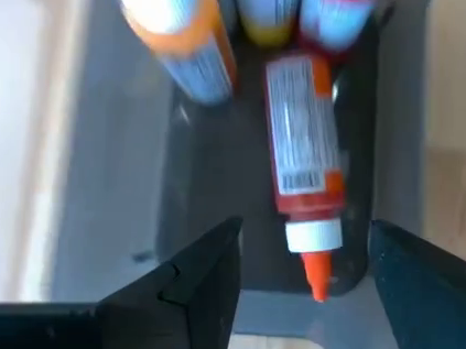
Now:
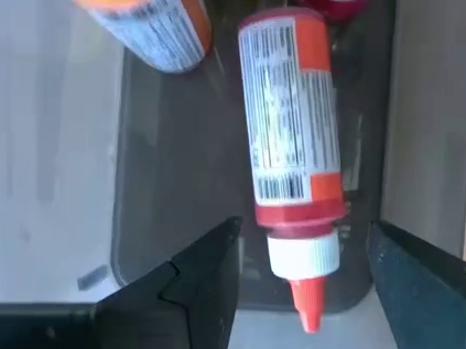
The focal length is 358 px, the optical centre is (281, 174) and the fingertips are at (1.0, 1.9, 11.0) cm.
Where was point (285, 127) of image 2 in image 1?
[304, 136]
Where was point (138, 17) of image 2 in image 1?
[191, 62]
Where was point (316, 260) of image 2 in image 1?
[325, 238]
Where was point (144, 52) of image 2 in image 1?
[191, 88]
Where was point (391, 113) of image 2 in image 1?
[381, 134]
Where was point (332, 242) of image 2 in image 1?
[336, 225]
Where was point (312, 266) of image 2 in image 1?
[321, 243]
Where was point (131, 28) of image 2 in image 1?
[186, 70]
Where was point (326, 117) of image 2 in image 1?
[333, 130]
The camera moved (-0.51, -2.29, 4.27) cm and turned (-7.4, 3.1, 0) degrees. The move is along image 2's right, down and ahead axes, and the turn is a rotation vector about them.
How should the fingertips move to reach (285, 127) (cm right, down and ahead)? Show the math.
Match in image 1: (304, 136)
Lens distortion: small
Corrected for the turn = (304, 136) rotated by (7.4, -3.1, 0) degrees = (285, 88)
Parallax in y = 88 - 127 = -39 px
Pixels from centre = 88 - 174 = -86 px
Depth = (focal length * move down - pixels from centre * move ahead) / parallax = (358 * (-2.29) - (-86) * 4.27) / (-39) = (-819.82 - (-367.22)) / (-39) = -452.6 / (-39) = 11.6 cm
Right of the camera = (x - centre x) * depth / focal length = (285 - 281) * 11.6 / 358 = 0.1 cm
Down from the camera = (y - centre y) * depth / focal length = (127 - 174) * 11.6 / 358 = -1.5 cm
From the fingertips = (right, down, depth) - fingertips = (0.1, -1.5, 11.6) - (1.0, 1.9, 11.0) = (-0.9, -3.4, 0.6) cm
Between the fingers? no
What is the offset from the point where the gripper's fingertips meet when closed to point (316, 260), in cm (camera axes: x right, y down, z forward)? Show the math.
Match in image 1: (325, 238)
Lens distortion: small
Corrected for the turn = (325, 238) rotated by (7.4, -3.1, 0) degrees = (305, 191)
Parallax in y = 191 - 260 = -69 px
Pixels from centre = 191 - 174 = 17 px
Depth = (focal length * move down - pixels from centre * move ahead) / parallax = (358 * (-2.29) - 17 * 4.27) / (-69) = (-819.82 - 72.59) / (-69) = -892.41 / (-69) = 12.9 cm
Right of the camera = (x - centre x) * depth / focal length = (316 - 281) * 12.9 / 358 = 1.3 cm
Down from the camera = (y - centre y) * depth / focal length = (260 - 174) * 12.9 / 358 = 3.1 cm
From the fingertips = (right, down, depth) - fingertips = (1.3, 3.1, 12.9) - (1.0, 1.9, 11.0) = (0.3, 1.2, 1.9) cm
Between the fingers? maybe
